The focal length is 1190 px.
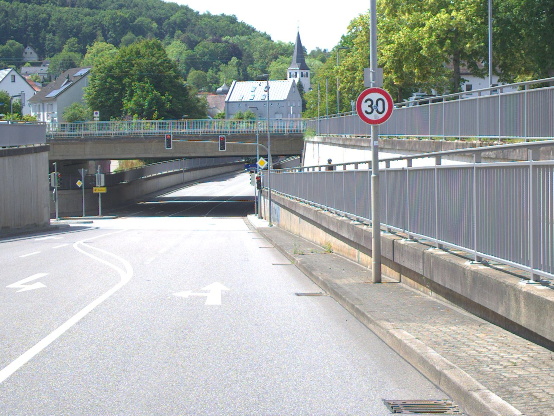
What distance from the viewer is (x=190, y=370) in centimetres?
1042

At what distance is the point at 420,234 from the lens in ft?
59.3

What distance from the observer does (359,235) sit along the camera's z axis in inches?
1006

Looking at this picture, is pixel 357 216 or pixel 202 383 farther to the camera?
pixel 357 216

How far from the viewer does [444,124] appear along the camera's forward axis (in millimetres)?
36193

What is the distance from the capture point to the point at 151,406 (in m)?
8.65

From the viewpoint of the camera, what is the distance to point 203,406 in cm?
873

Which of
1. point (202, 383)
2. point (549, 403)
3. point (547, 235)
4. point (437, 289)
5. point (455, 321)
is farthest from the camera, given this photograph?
point (437, 289)

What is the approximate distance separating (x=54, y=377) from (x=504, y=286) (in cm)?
449

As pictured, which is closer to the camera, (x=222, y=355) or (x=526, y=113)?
(x=222, y=355)

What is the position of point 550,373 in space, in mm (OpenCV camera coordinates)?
(2106, 1269, 9148)

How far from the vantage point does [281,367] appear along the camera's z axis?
10649mm

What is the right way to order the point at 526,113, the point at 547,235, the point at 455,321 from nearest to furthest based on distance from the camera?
1. the point at 547,235
2. the point at 455,321
3. the point at 526,113

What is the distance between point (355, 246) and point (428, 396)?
59.7 feet

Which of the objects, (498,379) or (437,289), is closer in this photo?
(498,379)

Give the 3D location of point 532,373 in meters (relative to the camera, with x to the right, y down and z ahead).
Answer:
(1.97, 1.27, 9.17)

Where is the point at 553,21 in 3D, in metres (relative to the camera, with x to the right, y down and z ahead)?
(7.33, -4.91, 31.44)

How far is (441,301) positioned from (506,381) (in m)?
6.65

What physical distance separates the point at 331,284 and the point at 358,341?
745 centimetres

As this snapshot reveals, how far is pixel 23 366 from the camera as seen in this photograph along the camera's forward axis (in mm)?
10565

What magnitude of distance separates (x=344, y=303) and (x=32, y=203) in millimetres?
42412

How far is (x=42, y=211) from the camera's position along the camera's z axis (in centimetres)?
6037

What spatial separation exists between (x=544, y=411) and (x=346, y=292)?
35.2 feet
